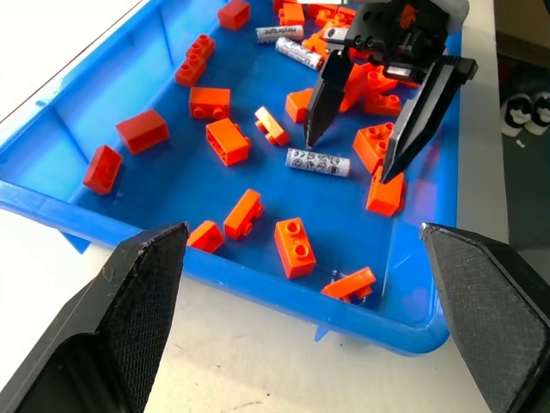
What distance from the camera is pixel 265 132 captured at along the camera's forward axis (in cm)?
25.0

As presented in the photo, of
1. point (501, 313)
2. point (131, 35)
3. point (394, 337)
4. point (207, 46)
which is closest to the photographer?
point (501, 313)

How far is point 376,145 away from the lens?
23.4 cm

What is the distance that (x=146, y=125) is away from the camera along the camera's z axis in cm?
22.2

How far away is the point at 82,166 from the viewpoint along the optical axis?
0.203 m

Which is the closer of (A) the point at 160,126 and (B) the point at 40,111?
(B) the point at 40,111

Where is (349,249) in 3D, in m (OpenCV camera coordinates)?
(0.045, 0.025, 0.209)

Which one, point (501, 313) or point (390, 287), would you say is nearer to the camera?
point (501, 313)

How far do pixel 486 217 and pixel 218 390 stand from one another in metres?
0.208

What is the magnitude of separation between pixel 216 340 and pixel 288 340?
0.038 m

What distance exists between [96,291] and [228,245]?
0.138 metres

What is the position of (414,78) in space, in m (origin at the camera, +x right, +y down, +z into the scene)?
(0.086, -0.080, 0.208)

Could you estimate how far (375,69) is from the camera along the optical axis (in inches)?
11.44

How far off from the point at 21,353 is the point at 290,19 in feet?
1.051

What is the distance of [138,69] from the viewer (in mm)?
230

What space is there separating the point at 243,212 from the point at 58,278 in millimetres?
105

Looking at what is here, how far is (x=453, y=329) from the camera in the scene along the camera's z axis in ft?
0.271

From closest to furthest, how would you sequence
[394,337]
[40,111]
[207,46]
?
[394,337], [40,111], [207,46]

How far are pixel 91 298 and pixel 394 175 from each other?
18.6 centimetres

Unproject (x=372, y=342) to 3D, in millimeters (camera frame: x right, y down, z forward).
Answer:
(39, 54, 136)

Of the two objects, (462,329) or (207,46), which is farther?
(207,46)

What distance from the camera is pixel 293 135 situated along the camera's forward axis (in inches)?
9.98

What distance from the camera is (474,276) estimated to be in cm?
7.3
